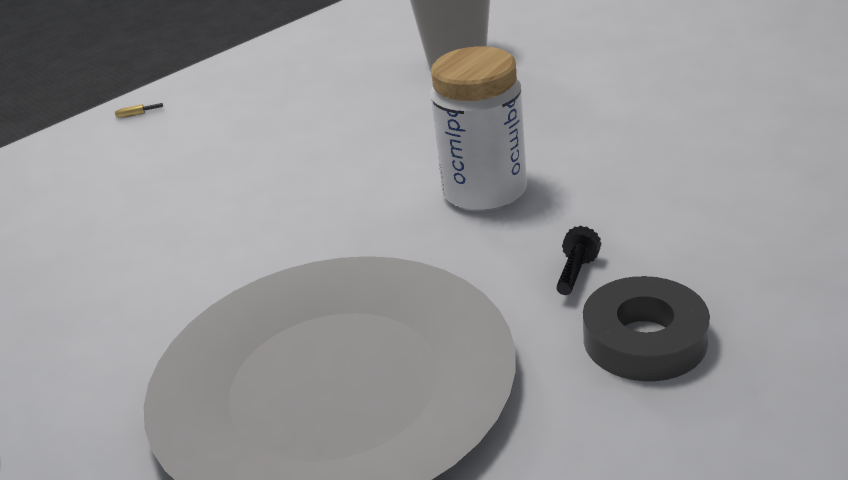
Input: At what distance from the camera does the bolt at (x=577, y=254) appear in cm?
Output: 59.5 centimetres
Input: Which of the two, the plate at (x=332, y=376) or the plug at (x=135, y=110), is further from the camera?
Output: The plug
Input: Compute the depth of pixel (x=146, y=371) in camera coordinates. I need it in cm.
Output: 57.5 centimetres
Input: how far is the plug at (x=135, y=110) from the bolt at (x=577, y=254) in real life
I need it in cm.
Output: 47.6 centimetres
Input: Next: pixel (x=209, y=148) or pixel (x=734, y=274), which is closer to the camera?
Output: Pixel (x=734, y=274)
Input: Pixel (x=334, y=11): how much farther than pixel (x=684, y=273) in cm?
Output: 44.6 centimetres
